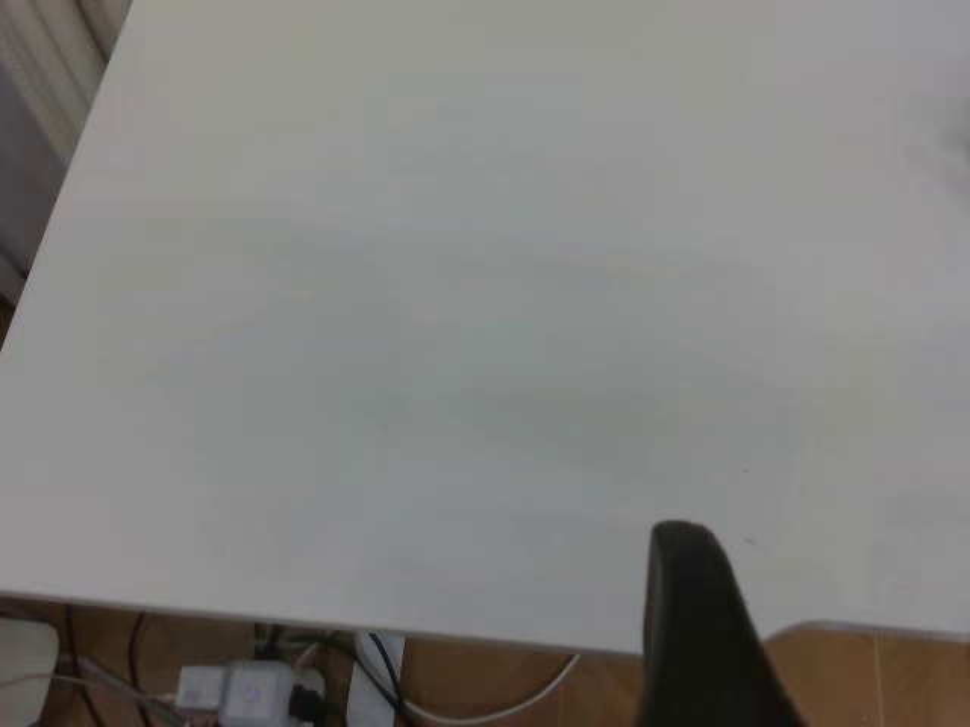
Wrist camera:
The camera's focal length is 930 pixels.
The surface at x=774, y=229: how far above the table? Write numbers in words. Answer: Zero centimetres.
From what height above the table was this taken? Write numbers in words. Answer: Forty-seven centimetres.
